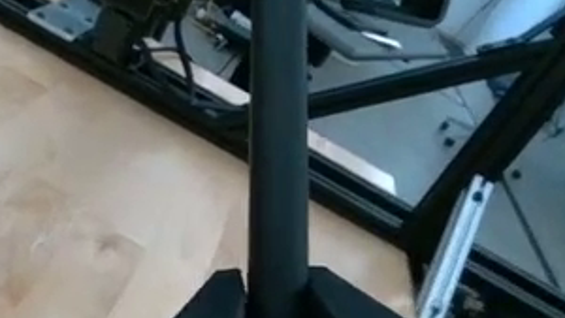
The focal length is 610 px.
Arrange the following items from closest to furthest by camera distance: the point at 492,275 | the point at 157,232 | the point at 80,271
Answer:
the point at 80,271 → the point at 157,232 → the point at 492,275

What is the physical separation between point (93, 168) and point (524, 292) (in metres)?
0.46

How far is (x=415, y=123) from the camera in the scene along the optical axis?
389.1cm

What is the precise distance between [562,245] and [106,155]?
3.60m

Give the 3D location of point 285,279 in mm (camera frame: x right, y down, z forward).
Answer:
(0, 19, 95)

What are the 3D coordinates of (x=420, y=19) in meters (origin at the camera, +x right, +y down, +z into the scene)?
(0.047, -0.048, 0.220)

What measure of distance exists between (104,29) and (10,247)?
29.6cm

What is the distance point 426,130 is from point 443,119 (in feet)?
1.64

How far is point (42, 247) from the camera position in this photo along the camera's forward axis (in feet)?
1.17

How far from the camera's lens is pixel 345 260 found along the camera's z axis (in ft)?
1.79

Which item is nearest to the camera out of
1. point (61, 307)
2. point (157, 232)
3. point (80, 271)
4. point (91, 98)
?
point (61, 307)

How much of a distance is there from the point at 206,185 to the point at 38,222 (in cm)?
17.8

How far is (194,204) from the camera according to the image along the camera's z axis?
490mm

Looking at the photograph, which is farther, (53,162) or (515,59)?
(515,59)

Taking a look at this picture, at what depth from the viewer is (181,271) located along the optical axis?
1.347 feet

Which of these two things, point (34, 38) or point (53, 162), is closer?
point (53, 162)

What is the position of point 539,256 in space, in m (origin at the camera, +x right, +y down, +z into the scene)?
(1.296, 0.503, 3.248)

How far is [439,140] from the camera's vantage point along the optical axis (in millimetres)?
3862

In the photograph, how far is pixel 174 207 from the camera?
1.535 ft

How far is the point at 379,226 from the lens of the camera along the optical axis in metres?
0.62

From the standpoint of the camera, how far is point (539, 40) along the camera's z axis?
1.774 ft

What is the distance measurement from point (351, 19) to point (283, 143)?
101.2 centimetres

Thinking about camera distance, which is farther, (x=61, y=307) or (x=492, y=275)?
(x=492, y=275)
